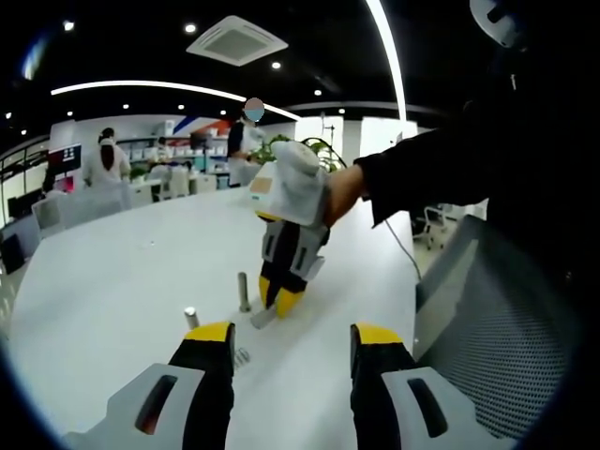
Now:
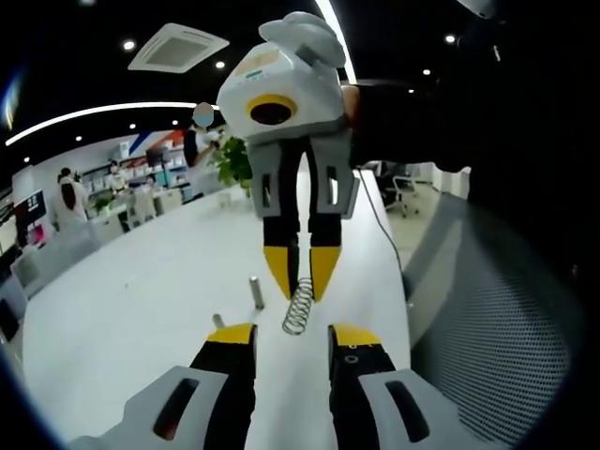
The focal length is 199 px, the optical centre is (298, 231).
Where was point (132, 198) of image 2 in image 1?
[169, 174]
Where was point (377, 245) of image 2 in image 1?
[396, 261]
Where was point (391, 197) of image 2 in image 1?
[420, 227]
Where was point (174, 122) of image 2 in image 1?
[223, 112]
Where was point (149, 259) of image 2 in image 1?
[179, 228]
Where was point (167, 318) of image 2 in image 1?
[187, 278]
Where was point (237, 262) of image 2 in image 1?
hidden
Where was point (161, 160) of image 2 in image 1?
[203, 146]
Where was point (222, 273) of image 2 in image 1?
[250, 252]
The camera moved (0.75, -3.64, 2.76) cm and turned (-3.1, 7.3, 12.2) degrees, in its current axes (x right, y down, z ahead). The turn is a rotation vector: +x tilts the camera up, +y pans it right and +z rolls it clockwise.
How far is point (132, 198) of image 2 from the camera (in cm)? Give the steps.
Match in image 1: (169, 174)
Lens distortion: too large to triangulate
Estimated depth ≈ 201.3 cm
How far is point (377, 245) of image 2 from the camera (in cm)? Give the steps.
Match in image 1: (396, 261)
Lens distortion: too large to triangulate
Estimated depth ≈ 44.3 cm
